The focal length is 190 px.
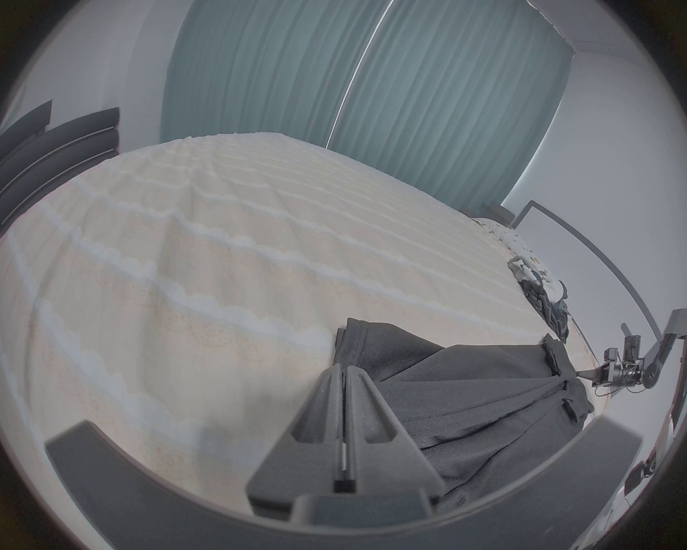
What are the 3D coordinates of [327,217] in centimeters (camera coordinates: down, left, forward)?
(-8.9, 2.4, 27.9)

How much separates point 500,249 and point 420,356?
3.453 feet

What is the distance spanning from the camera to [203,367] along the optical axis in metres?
0.085

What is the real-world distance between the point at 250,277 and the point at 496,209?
2088 millimetres

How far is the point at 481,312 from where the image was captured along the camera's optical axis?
25.5 centimetres

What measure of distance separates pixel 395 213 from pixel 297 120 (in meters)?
1.357

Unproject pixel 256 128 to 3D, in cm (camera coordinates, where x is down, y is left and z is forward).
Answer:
(-120.1, 70.7, 119.2)

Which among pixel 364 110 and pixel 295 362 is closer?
pixel 295 362

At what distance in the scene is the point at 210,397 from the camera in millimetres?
75

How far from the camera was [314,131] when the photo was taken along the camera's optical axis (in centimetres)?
121.9

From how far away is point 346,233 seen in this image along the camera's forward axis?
0.263m

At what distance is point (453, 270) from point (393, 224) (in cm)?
15.1

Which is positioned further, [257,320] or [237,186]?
[237,186]

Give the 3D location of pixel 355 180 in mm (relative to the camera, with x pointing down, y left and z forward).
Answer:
(-302, -39, 557)

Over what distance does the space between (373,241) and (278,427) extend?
0.825 ft

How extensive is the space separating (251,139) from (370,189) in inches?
21.02

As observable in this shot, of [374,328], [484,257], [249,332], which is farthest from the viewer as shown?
[484,257]

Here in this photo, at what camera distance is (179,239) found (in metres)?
0.137

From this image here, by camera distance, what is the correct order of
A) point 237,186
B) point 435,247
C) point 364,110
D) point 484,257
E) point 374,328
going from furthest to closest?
1. point 364,110
2. point 484,257
3. point 435,247
4. point 237,186
5. point 374,328

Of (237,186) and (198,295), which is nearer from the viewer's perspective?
(198,295)

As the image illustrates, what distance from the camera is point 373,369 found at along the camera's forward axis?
123mm

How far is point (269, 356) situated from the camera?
10.7 cm

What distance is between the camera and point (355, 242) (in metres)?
0.254
